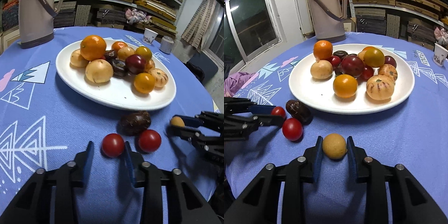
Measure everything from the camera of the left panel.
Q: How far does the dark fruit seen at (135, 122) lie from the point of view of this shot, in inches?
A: 4.7
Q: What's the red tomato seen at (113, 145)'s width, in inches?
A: 1.1
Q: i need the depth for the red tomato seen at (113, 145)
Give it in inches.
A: 4.4
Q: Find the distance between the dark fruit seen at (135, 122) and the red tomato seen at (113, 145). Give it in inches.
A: 1.4
